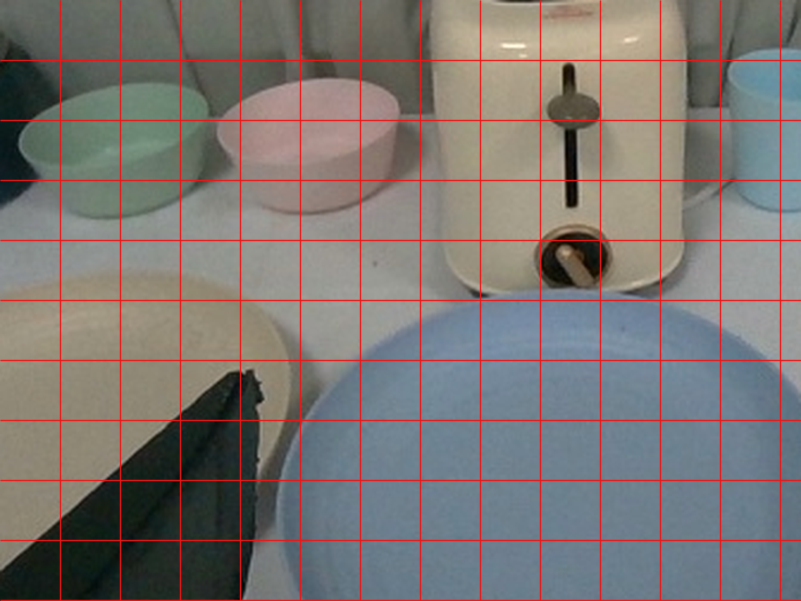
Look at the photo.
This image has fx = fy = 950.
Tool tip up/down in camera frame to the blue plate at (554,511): down
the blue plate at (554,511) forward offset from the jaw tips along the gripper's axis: 20 cm
